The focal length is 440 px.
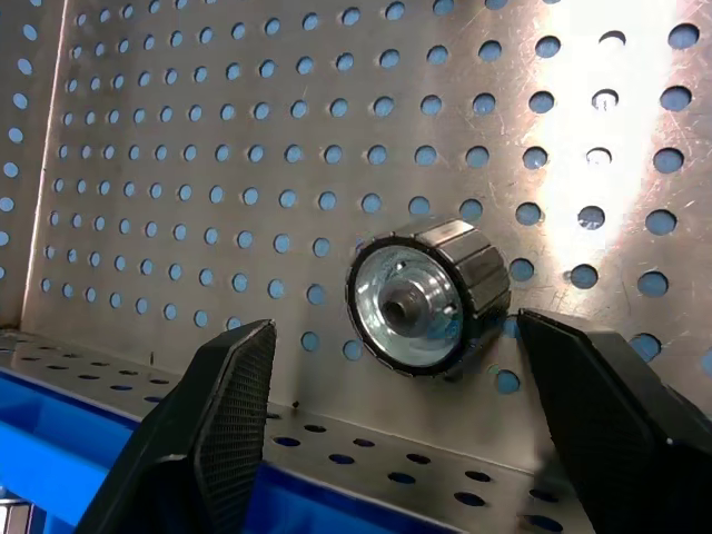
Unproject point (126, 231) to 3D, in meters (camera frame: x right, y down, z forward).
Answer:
(-0.099, -0.017, 0.186)

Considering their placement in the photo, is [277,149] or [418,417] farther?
[277,149]

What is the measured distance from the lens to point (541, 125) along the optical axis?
11.8cm

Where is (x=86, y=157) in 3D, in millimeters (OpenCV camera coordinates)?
(-125, -53, 198)

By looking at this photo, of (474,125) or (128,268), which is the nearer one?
(474,125)

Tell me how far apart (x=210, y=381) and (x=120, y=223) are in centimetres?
14.3

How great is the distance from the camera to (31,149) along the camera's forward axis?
0.202 m

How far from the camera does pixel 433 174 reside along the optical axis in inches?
5.11

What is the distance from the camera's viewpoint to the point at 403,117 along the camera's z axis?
13.5 centimetres

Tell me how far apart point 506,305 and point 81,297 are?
182mm

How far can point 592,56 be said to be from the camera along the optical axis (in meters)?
0.113

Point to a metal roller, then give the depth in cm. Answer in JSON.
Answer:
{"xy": [428, 295], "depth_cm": 10.6}

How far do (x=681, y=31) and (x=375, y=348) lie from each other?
0.111 m

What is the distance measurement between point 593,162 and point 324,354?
0.312ft

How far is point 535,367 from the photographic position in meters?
0.103

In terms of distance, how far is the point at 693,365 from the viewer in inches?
3.97

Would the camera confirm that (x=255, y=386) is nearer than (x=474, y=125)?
Yes

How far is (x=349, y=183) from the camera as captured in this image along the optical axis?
0.465 feet
